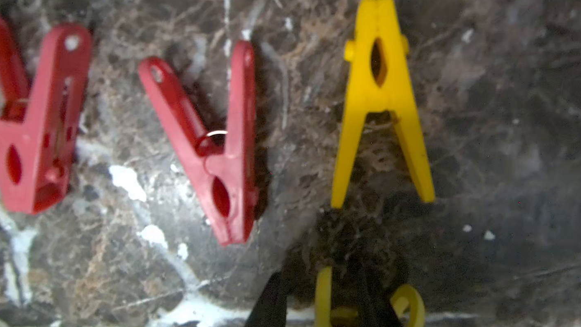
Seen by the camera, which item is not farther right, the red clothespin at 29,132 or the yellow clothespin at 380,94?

the red clothespin

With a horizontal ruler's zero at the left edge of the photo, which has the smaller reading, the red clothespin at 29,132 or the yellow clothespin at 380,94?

the red clothespin

